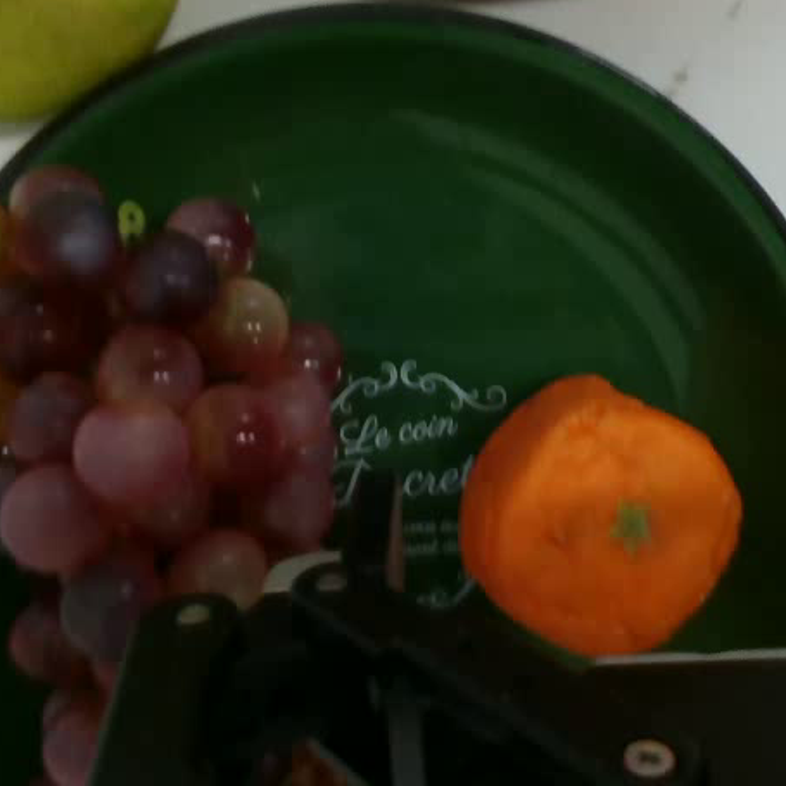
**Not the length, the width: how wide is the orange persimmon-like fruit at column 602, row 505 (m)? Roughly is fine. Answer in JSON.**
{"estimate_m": 0.06}

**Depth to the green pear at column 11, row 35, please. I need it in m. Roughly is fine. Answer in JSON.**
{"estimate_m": 0.23}

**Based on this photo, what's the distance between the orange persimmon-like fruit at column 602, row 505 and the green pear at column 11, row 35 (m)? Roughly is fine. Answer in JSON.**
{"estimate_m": 0.16}

